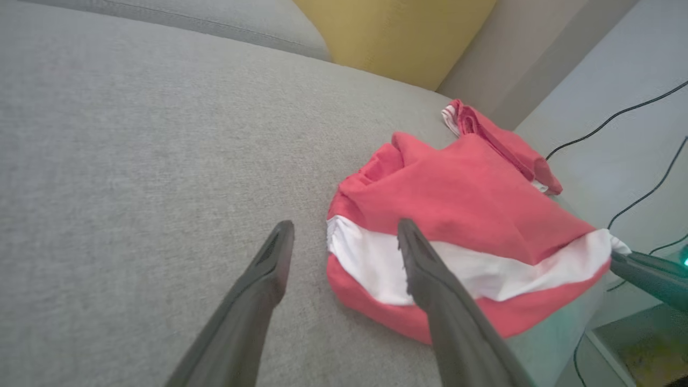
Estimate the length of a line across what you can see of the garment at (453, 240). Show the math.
True size ≈ 15.5 cm
Endpoints: (374, 154), (532, 326)
Apparent size = √((532 − 374)² + (326 − 154)²) = 234 px
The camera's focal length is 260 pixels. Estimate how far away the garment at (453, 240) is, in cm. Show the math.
Depth = focal length × true size ÷ apparent size = 260 × 15.5 ÷ 234 = 17.2 cm
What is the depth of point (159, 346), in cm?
10.2
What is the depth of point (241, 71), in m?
0.251
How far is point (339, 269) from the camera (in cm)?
13.7
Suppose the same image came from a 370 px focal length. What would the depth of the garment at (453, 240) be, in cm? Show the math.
Depth = focal length × true size ÷ apparent size = 370 × 15.5 ÷ 234 = 24.5 cm
